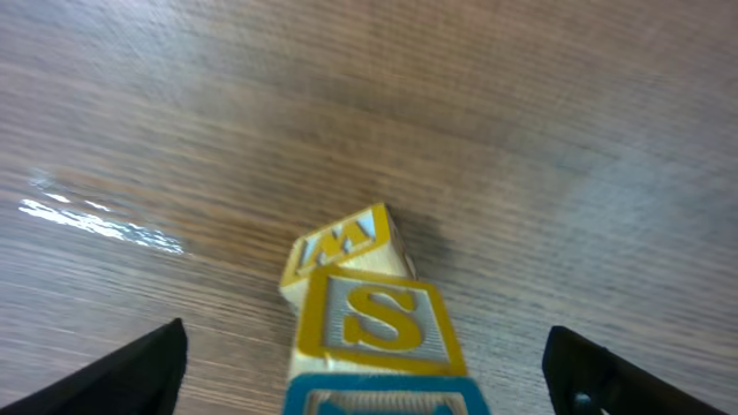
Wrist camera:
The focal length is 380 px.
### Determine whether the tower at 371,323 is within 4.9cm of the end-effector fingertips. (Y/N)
Y

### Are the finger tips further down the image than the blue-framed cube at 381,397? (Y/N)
N

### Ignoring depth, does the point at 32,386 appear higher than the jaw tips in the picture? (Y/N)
N

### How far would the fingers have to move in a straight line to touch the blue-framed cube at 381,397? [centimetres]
3.8cm

